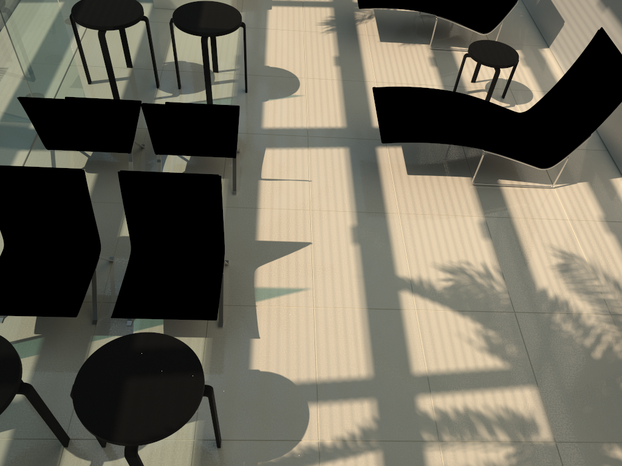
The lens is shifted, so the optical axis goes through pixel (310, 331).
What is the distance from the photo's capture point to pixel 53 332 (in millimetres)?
3889

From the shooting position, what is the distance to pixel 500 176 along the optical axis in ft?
17.6

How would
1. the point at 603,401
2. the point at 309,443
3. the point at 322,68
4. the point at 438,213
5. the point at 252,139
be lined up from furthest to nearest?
1. the point at 322,68
2. the point at 252,139
3. the point at 438,213
4. the point at 603,401
5. the point at 309,443

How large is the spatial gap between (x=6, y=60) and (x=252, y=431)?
3.92m

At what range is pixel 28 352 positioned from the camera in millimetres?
3774

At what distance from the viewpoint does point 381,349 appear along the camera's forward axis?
13.2ft

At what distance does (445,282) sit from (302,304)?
1243mm

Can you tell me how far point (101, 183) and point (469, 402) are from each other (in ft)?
12.3

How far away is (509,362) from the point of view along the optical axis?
4.03 meters

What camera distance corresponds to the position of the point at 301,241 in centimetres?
461

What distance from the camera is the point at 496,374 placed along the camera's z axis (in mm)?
3951

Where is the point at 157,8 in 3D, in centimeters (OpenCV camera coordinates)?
(-200, -421, 691)

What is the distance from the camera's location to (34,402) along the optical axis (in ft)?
9.53

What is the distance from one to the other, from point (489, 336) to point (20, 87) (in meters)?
4.71

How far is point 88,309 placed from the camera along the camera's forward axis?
404 centimetres

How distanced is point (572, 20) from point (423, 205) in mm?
3872

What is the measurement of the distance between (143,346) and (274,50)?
16.5 feet

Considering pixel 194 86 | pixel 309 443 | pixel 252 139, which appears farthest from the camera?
pixel 194 86

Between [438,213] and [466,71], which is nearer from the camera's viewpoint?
[438,213]

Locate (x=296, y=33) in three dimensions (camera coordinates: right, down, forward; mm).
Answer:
(-183, -3831, 6793)

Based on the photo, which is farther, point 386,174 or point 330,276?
point 386,174

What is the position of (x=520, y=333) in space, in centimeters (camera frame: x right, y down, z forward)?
(167, 2, 420)

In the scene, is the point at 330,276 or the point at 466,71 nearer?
the point at 330,276
